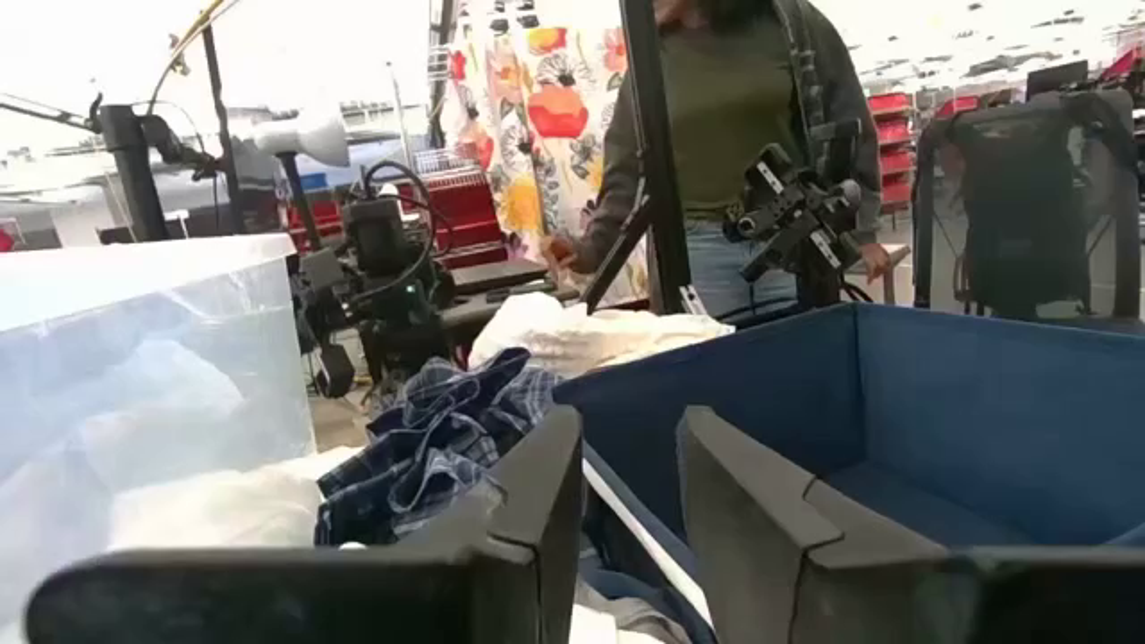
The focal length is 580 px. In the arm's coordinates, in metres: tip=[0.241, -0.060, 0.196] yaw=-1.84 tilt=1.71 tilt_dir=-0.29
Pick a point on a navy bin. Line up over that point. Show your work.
Navy bin: pixel (956, 417)
Where the gripper would land: below the picture
Error right in the picture: about 0.222 m
Error up in the picture: about 0.263 m
Picture right, in the arm's axes = (cos(yaw), sin(yaw)) = (cos(-1.84), sin(-1.84)) = (-0.266, -0.964)
Picture up, in the arm's axes = (-sin(yaw), cos(yaw)) = (0.964, -0.266)
Move = error right * picture right + error up * picture up = 0.222 * (-0.266, -0.964) + 0.263 * (0.964, -0.266) = (0.194, -0.284) m
Target = tip + move = (0.241, -0.060) + (0.194, -0.284) = (0.435, -0.344) m
Length of the move = sqrt(0.194^2 + (-0.284)^2) = 0.344 m
Already lined up (within 0.02 m)? 0.344 >= 0.02, so no
